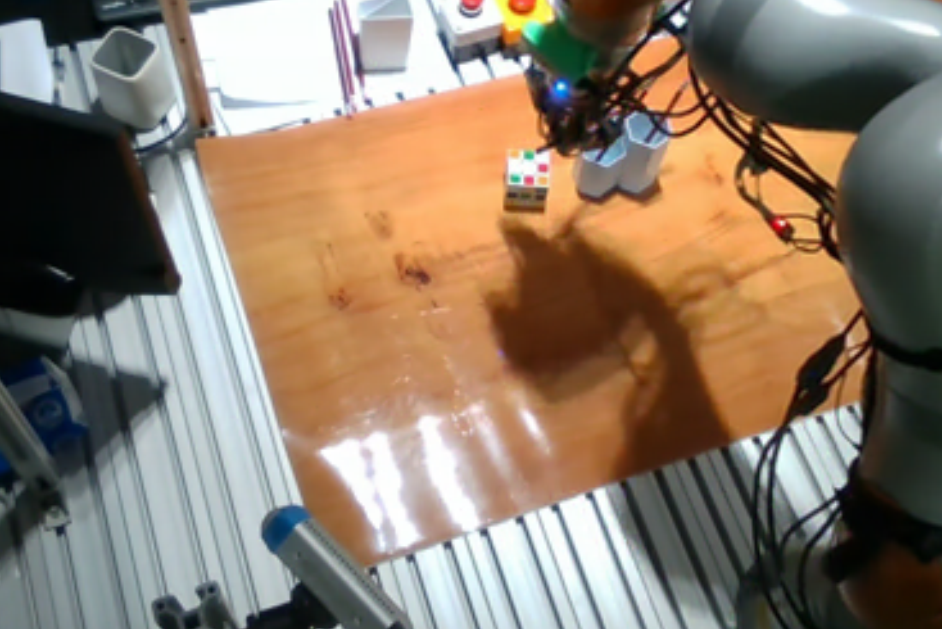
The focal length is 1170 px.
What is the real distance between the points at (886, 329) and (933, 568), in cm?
21.8
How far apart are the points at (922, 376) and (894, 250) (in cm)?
14.1
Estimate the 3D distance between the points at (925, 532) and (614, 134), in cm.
55.5
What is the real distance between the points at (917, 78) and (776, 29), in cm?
10.8
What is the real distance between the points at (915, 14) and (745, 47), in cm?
12.3
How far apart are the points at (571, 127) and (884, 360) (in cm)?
51.7
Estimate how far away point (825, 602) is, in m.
1.01
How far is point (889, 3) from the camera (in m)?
0.85
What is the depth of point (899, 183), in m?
0.75
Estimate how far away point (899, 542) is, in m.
0.93
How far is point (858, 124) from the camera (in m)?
0.89
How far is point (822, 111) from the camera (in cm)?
88.5
